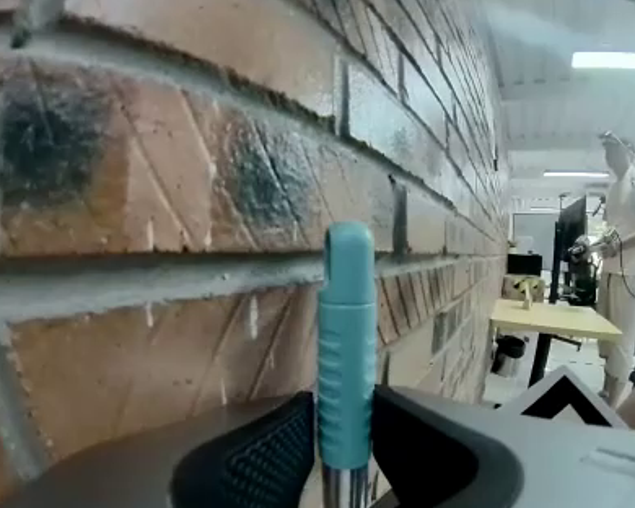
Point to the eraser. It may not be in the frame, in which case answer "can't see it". can't see it
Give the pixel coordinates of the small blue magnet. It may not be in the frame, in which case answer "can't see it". can't see it
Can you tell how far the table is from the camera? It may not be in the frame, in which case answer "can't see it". 75.0 cm.
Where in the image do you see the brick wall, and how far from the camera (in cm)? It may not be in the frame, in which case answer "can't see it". 145,175, 5.7 cm
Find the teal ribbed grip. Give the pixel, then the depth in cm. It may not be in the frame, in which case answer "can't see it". 347,337, 8.7 cm
